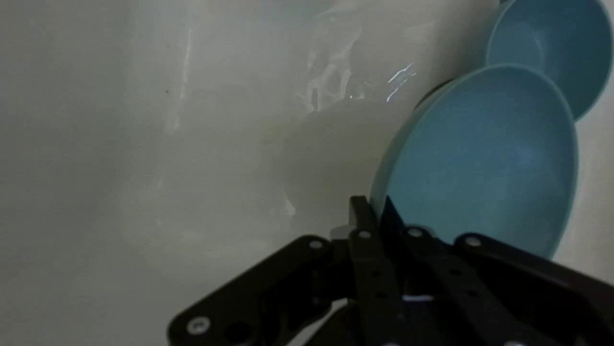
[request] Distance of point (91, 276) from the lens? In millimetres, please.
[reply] Looks like 246 millimetres.
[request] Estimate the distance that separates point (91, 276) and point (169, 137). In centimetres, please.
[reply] Close to 11.2 centimetres.
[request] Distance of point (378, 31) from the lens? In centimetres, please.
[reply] 26.0 centimetres, roughly.
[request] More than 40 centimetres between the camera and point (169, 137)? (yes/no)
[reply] No.
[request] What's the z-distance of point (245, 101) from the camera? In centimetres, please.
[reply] That's 24.8 centimetres.
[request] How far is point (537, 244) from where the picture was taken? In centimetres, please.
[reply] About 20.1 centimetres from the camera.
